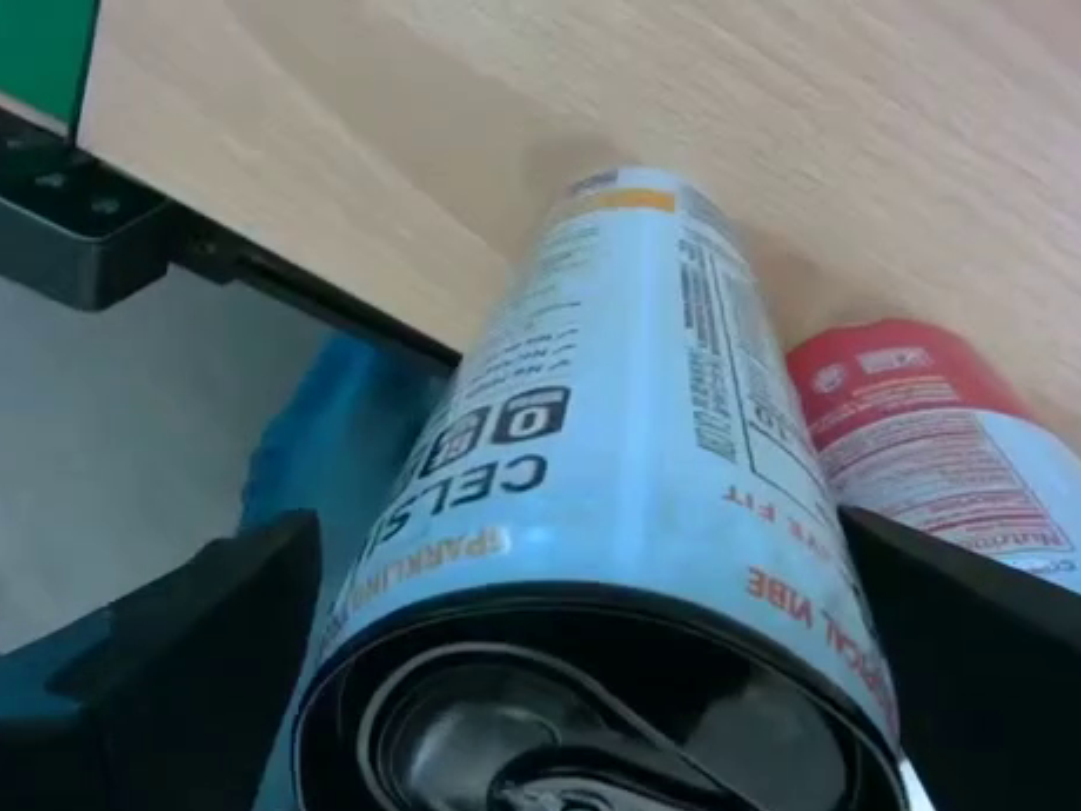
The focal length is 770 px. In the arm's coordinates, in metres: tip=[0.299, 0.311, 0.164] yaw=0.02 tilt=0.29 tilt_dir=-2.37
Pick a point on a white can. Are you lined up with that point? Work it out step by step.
White can: pixel (619, 497)
Going straight down, the gripper lands at: (598, 555)
Error right in the picture ≈ 0.003 m
Error up in the picture ≈ 0.025 m
Picture right, in the arm's axes = (cos(yaw), sin(yaw)) = (cos(0.02), sin(0.02)) = (1.000, 0.020)
Picture up, in the arm's axes = (-sin(yaw), cos(yaw)) = (-0.020, 1.000)
Move = error right × picture right + error up × picture up = 0.003 × (1.000, 0.020) + 0.025 × (-0.020, 1.000) = (0.003, 0.025) m
Goal = tip + move = (0.299, 0.311) + (0.003, 0.025) = (0.302, 0.336) m
Length of the move = √(0.003² + 0.025²) = 0.025 m
Lined up (within 0.02 m)? 0.025 ≥ 0.02, so no
